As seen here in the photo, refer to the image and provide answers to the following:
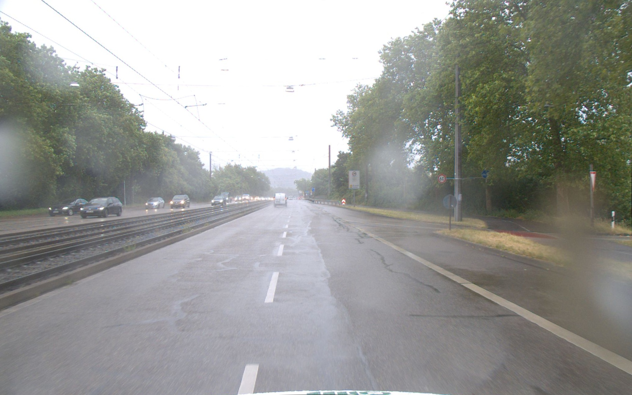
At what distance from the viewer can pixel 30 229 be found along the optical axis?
2081 cm

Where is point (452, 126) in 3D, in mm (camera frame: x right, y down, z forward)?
(10903, -5332, 44153)

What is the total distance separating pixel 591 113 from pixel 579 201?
7154 mm

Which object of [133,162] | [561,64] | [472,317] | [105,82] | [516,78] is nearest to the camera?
[472,317]

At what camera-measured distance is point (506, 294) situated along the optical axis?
8369 millimetres

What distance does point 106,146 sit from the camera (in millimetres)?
66420

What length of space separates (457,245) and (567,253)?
4.49m

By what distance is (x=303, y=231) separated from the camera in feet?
74.0

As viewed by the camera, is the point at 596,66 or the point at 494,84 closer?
the point at 596,66

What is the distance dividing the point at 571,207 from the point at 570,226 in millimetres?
11518

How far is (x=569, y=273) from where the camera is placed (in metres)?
10.8

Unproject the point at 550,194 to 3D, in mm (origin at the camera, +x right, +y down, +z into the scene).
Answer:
(16872, -15, 39053)

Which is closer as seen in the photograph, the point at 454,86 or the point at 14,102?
the point at 454,86

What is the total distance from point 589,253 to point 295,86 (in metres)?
24.6

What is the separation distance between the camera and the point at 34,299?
7.58m

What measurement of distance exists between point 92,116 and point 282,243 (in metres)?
48.8

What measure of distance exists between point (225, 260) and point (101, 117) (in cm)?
5302

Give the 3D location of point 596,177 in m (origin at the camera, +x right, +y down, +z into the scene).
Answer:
(16.02, -0.93, 30.93)

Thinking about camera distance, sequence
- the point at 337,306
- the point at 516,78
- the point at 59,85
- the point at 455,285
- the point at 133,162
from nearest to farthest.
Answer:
the point at 337,306 < the point at 455,285 < the point at 516,78 < the point at 59,85 < the point at 133,162

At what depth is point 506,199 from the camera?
44.8m

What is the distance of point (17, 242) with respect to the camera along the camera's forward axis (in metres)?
17.9

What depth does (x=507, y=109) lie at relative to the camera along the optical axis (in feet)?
116

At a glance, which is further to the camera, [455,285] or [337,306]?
[455,285]
